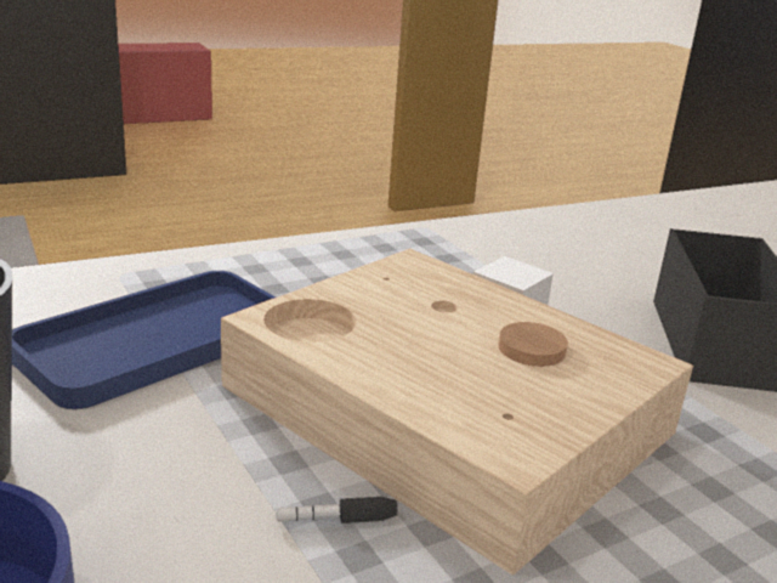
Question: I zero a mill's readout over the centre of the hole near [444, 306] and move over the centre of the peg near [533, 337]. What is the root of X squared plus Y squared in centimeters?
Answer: 6.4

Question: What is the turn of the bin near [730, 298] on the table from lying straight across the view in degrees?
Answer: 84

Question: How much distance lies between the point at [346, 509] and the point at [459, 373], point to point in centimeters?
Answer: 9.4

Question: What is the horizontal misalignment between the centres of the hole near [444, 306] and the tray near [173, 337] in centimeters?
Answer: 17.7

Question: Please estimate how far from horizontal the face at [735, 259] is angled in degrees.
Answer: 90

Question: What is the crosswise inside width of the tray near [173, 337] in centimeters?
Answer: 7.9

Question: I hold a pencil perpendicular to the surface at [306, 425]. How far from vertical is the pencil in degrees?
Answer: 90

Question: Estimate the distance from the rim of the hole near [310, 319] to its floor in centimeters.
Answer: 1.3

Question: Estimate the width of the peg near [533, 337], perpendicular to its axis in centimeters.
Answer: 3.7

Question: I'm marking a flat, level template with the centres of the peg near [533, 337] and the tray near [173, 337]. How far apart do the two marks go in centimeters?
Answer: 23.0

